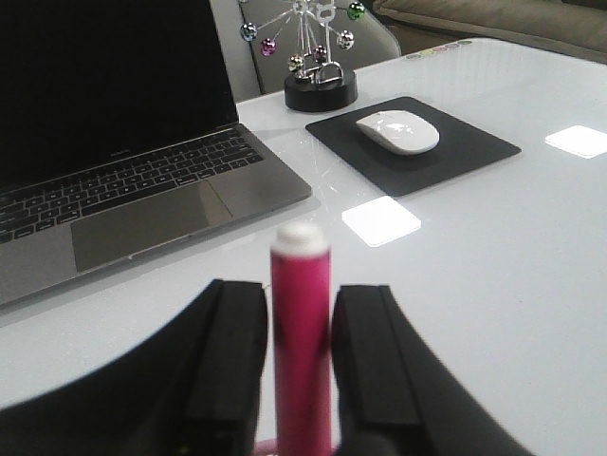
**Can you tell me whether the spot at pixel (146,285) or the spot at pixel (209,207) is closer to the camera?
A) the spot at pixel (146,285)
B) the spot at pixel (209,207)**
A)

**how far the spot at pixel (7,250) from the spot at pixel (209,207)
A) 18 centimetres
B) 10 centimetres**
A)

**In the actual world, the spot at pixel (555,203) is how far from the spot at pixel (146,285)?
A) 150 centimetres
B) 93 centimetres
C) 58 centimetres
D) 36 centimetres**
D)

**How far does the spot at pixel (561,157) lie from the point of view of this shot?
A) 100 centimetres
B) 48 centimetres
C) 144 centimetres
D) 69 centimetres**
B)

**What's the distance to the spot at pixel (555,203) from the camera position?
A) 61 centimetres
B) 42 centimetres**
B)

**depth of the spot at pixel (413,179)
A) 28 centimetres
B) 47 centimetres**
B)

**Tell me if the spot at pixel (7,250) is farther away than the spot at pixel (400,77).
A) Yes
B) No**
B)

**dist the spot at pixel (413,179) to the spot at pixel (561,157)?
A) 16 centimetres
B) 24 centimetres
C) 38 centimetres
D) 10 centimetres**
A)

